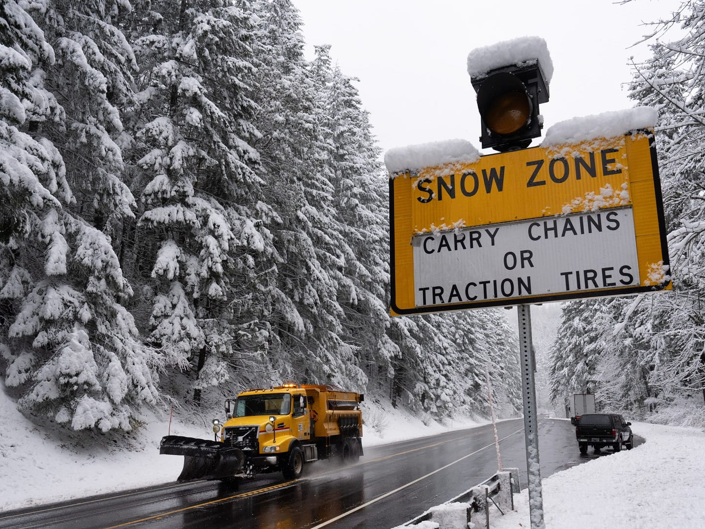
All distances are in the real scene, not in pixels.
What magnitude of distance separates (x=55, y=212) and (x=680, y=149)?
1587cm

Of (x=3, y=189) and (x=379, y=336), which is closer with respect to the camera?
(x=3, y=189)

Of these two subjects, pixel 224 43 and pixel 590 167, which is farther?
pixel 224 43

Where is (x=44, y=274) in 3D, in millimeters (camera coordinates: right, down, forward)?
(-9350, 289, 17286)

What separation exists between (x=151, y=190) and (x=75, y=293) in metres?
5.03

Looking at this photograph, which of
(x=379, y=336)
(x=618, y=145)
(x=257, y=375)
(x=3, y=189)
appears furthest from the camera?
(x=379, y=336)

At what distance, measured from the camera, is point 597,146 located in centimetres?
266

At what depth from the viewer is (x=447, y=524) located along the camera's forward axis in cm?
716

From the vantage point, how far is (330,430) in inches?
737

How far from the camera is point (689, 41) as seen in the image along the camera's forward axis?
6440 mm

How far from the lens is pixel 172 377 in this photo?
950 inches

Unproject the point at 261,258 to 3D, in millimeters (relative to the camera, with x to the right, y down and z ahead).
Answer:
(-3755, -255, 23068)

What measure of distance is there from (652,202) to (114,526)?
9999mm

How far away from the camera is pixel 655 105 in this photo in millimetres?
20877

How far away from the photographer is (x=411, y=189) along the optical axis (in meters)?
3.09

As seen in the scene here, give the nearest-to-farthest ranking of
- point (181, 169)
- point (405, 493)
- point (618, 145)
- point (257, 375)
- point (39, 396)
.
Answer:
point (618, 145) < point (405, 493) < point (39, 396) < point (181, 169) < point (257, 375)

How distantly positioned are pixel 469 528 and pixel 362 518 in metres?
3.02

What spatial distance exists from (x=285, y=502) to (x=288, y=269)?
1680 cm

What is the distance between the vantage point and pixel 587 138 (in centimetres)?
267

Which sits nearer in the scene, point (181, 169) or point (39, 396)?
point (39, 396)

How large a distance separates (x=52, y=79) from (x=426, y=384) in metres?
33.3

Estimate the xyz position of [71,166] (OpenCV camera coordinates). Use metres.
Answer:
(-8.90, -3.10, 18.00)

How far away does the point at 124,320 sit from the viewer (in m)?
17.5
